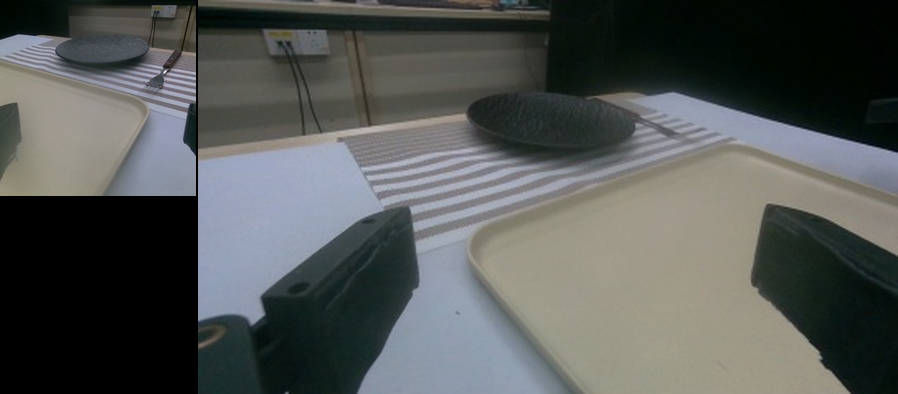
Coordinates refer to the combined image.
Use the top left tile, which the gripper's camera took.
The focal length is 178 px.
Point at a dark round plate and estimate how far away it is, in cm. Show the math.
Pixel: (102, 49)
Edge pixels: (55, 51), (148, 47)
Apparent size = √((148 - 55)² + (51 - 47)²) = 93 px
Actual size ≈ 20.1 cm
Distance = focal length × actual size / apparent size = 178 × 20.1 / 93 = 38.5 cm
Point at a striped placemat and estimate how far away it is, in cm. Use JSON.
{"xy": [194, 66], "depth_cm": 33.5}
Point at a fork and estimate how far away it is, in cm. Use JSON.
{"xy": [162, 73], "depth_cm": 30.6}
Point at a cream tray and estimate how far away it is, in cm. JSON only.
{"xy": [125, 101], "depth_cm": 23.3}
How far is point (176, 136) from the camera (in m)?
0.183
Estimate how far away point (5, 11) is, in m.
0.923
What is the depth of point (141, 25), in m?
1.409
